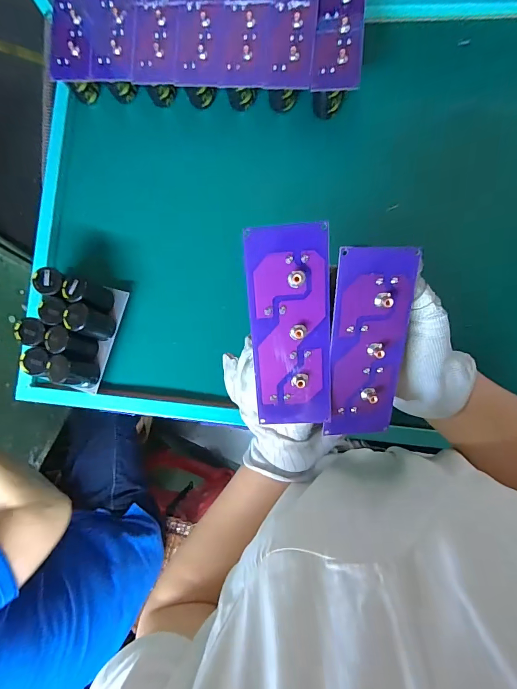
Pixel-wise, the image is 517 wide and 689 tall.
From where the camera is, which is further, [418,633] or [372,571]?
[372,571]

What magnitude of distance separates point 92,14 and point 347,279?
0.517m

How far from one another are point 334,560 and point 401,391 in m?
0.155

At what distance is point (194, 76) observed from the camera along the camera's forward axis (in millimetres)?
491

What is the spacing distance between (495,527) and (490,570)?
0.086ft

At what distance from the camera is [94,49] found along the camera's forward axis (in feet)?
1.677

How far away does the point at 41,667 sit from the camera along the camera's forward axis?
52.1 cm

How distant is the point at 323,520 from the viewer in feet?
0.778

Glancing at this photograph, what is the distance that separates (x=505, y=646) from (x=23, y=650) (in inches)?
26.08

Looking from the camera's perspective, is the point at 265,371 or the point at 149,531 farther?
the point at 149,531

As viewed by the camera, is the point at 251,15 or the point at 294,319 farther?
the point at 251,15

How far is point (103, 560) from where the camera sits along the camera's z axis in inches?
26.94

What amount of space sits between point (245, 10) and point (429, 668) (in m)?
0.625

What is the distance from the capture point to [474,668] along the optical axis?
0.146 m

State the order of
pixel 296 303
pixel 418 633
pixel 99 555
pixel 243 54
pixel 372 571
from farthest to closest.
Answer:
pixel 99 555, pixel 243 54, pixel 296 303, pixel 372 571, pixel 418 633

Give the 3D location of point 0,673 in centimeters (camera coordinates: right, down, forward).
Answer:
(-36.1, 46.5, 46.9)

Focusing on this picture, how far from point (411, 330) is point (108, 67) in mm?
502

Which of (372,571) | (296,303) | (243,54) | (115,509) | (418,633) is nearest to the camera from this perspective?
(418,633)

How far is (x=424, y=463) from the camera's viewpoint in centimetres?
29.2

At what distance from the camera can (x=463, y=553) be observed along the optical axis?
0.184 m

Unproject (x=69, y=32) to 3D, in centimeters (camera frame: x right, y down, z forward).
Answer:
(-23.2, -37.4, 51.0)

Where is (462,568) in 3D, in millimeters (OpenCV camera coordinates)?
(106, 118, 179)

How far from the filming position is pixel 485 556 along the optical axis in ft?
0.591
